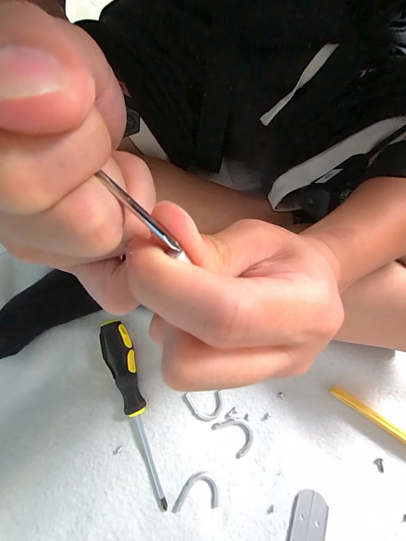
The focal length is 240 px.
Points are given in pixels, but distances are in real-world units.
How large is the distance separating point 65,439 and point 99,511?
79 mm

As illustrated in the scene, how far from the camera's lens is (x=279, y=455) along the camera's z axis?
0.896 ft

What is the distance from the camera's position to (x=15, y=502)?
0.245 m

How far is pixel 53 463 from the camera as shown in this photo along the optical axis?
259 mm

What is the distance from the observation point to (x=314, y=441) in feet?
0.910

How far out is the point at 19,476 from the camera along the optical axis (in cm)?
24.9

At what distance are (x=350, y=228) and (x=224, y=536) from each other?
328 millimetres

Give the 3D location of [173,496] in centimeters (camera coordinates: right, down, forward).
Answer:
(-3.1, 24.2, 25.9)

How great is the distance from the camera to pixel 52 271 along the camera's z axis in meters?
0.305

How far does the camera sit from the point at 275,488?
0.266 m

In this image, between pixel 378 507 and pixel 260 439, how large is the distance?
0.142 meters

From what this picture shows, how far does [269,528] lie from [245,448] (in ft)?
0.250

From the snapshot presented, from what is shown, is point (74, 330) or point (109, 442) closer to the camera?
point (109, 442)

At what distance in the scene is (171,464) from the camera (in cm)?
26.7

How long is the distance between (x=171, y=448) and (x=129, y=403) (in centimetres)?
7.0

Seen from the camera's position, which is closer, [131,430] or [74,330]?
[131,430]

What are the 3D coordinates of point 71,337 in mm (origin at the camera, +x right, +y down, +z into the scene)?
(-164, 84, 302)

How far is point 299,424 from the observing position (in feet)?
0.925

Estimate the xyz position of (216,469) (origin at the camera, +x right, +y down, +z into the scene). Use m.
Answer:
(0.015, 0.222, 0.271)

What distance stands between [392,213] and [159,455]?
0.315 meters

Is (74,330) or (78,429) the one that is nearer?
(78,429)
